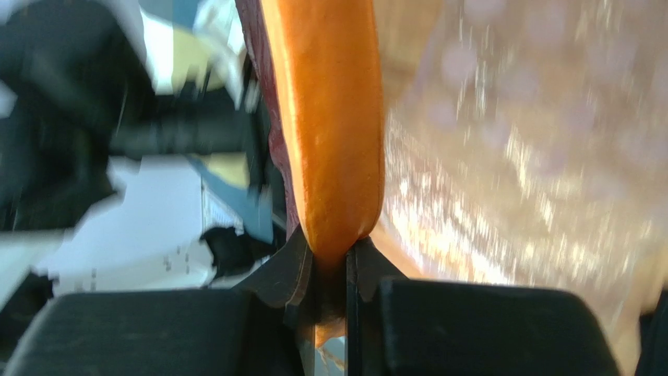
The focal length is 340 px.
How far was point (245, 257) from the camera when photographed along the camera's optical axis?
571 mm

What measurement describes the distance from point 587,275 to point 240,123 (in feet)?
1.041

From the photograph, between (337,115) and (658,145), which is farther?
(658,145)

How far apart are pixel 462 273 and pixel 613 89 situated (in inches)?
8.75

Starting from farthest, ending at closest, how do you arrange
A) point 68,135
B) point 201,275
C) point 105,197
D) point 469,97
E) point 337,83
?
point 201,275, point 469,97, point 105,197, point 68,135, point 337,83

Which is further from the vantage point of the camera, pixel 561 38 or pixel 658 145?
pixel 561 38

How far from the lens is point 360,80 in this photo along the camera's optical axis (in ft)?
0.287

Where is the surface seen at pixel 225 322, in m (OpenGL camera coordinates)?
(-0.012, -0.015, -0.037)

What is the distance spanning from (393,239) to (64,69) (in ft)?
1.216

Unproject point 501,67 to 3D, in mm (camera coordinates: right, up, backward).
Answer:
(157, 109, -305)

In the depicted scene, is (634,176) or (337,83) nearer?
(337,83)

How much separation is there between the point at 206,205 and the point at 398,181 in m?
0.596

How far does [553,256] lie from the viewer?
0.307 m

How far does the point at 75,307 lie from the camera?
33 mm

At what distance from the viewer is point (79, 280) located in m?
0.434

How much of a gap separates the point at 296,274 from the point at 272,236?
1.716 ft

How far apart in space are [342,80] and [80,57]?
0.161m

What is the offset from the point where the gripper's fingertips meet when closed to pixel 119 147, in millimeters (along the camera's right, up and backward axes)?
(-142, 44, -78)

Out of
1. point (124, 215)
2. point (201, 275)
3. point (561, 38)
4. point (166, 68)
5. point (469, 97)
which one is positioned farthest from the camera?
point (124, 215)

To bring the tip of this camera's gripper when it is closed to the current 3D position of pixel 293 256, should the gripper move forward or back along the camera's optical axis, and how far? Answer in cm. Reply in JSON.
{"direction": "back", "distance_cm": 5.1}

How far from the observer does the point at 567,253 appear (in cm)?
29.9

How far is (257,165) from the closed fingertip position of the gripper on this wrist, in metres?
0.114

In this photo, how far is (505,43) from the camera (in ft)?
0.979

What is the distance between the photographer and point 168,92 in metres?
0.238

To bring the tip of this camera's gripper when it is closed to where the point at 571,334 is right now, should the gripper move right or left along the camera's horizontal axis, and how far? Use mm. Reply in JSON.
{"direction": "right", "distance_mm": 23}

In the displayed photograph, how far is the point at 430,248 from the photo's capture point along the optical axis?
40.2 cm

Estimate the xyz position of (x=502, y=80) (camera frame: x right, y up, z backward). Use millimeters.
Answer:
(159, 97, -307)
